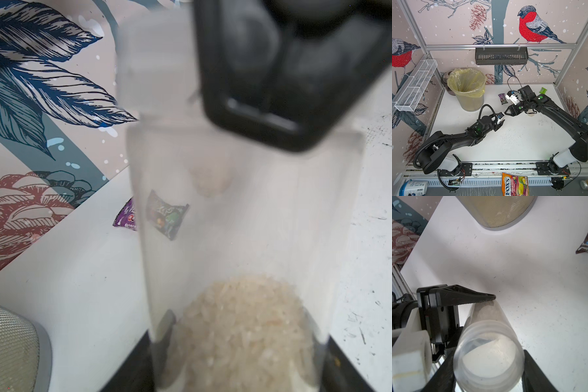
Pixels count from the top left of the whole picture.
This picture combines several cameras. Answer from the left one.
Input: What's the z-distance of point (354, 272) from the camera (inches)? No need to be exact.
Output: 8
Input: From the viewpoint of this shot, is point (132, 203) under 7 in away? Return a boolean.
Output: False
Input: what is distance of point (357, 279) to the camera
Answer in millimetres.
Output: 194
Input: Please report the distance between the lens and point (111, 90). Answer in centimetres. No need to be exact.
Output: 52
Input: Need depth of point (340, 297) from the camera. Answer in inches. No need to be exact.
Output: 8
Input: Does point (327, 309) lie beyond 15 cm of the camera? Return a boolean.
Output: True
